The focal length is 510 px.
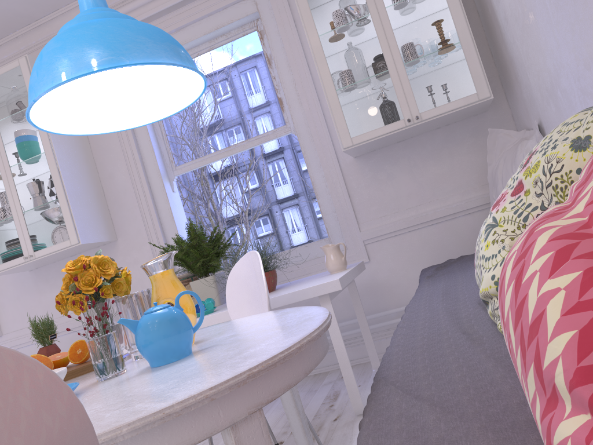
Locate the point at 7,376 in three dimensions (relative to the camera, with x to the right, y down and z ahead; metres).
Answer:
(-0.25, 0.13, 0.45)

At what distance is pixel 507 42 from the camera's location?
2.50 m

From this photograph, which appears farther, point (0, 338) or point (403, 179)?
point (0, 338)

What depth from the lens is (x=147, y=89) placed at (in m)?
1.90

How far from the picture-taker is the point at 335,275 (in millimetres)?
2482

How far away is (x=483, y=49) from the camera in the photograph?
9.81 ft

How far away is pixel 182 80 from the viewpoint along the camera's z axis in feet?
6.03

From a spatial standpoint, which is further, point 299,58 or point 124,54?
point 299,58

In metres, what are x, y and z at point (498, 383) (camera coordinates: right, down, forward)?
(0.34, 0.27, 0.86)

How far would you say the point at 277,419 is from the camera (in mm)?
2598

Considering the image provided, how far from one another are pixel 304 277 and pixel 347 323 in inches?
17.1

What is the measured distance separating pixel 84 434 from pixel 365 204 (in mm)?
2796

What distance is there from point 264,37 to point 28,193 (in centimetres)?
189

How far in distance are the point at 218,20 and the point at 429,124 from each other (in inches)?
64.3

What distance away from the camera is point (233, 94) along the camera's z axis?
3.58 m

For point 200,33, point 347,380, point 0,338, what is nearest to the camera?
point 347,380

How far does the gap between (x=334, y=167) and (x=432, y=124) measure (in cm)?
67

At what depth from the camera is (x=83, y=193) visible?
3.49 m

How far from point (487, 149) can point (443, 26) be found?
2.50ft

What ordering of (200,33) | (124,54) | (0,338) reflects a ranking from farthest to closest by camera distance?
(0,338) → (200,33) → (124,54)

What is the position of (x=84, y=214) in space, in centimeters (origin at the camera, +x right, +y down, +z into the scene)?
(-142, -6, 344)

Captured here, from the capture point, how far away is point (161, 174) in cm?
363
